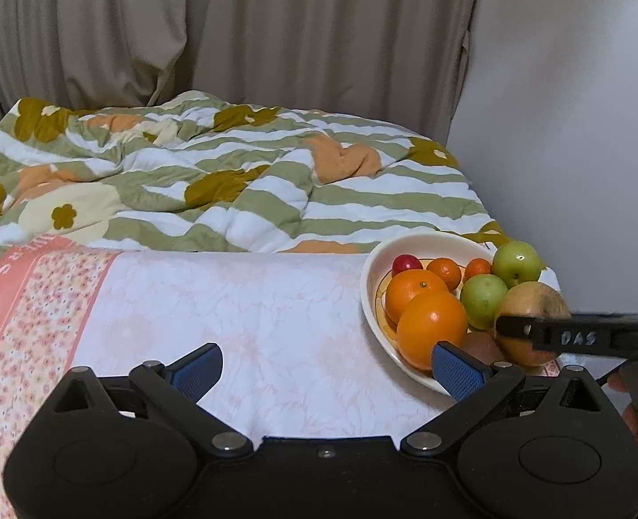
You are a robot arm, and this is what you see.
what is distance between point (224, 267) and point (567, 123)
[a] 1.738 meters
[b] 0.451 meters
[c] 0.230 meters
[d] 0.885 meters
d
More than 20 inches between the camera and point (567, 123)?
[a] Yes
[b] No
a
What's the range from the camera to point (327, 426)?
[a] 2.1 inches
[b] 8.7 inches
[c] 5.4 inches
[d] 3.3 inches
b
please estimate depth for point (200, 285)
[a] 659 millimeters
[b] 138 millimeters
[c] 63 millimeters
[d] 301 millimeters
d
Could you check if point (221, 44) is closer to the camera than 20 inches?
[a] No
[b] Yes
a
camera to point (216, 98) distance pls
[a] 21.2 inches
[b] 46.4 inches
b
